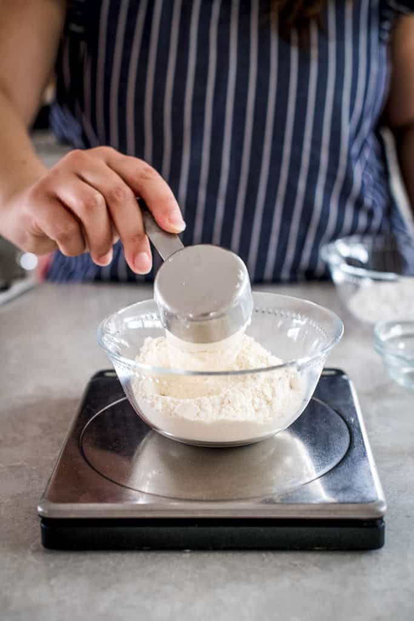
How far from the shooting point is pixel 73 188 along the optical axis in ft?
2.31

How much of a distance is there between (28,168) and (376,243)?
61cm

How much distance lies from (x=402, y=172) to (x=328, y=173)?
0.22 metres

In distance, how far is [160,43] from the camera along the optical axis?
114cm

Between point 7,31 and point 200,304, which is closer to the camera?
point 200,304

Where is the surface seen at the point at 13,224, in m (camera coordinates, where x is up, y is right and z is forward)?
(0.10, -0.24, 0.84)

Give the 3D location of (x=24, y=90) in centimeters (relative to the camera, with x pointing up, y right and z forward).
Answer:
(35, -29, 109)

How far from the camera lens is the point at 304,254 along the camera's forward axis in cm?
123

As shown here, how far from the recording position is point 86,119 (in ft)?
3.98

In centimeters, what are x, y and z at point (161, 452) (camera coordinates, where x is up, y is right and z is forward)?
(-12, -4, 60)

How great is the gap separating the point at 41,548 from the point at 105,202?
34cm

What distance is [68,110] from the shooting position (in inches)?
48.8

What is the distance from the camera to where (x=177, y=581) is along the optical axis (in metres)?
0.48

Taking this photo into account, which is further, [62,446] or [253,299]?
[253,299]

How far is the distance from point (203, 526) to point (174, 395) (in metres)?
0.13

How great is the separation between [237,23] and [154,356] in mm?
707

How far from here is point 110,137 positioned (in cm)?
121

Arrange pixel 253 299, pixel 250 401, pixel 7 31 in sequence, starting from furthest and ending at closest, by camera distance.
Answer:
pixel 7 31, pixel 253 299, pixel 250 401

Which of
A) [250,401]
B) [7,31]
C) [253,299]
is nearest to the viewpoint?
[250,401]

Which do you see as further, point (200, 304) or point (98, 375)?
point (98, 375)

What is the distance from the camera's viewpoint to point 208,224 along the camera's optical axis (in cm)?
121

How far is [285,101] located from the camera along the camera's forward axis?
3.80 feet

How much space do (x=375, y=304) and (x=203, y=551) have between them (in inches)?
23.0
